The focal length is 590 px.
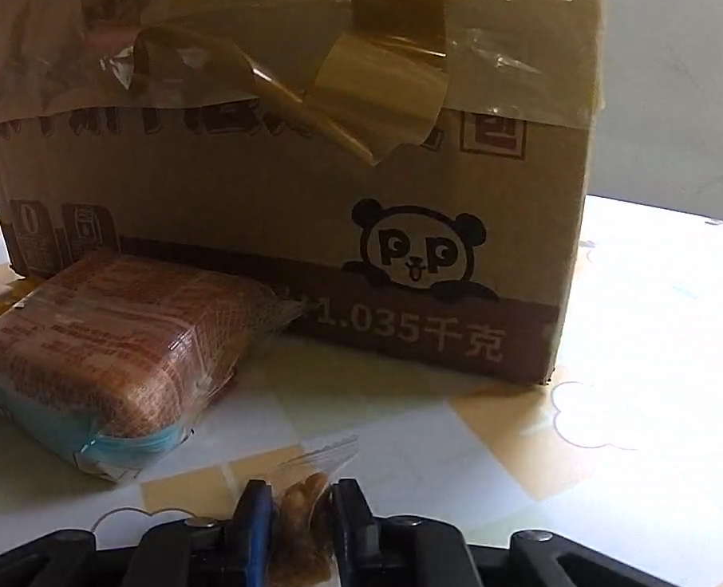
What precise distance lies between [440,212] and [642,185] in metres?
1.34

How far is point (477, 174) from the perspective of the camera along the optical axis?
184mm

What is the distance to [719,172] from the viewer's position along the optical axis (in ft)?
4.11

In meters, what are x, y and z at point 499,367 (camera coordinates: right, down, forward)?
(0.051, 0.026, 0.215)

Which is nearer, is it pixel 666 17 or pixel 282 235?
pixel 282 235

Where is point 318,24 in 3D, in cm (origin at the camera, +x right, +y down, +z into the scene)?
(-1.2, -8.5, 17.4)

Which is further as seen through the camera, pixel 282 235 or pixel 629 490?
pixel 282 235

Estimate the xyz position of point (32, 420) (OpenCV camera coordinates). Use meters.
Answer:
(-0.107, 0.040, 0.171)

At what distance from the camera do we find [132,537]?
156mm

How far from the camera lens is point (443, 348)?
0.721ft

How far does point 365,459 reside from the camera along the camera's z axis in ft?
0.61

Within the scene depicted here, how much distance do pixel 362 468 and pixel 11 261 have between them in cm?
24.2

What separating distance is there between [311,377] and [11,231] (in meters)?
0.19

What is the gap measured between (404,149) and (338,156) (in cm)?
2.3

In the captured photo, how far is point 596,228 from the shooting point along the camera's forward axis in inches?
13.73

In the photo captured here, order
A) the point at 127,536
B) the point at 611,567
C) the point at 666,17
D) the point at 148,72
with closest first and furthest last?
1. the point at 611,567
2. the point at 127,536
3. the point at 148,72
4. the point at 666,17

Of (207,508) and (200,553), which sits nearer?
(200,553)

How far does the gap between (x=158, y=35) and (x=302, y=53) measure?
57 millimetres

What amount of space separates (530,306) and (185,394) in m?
0.12

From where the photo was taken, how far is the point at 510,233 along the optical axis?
190mm

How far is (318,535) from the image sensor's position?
11.9 cm

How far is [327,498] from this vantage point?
124 millimetres

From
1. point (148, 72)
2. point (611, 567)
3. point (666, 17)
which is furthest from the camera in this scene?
point (666, 17)
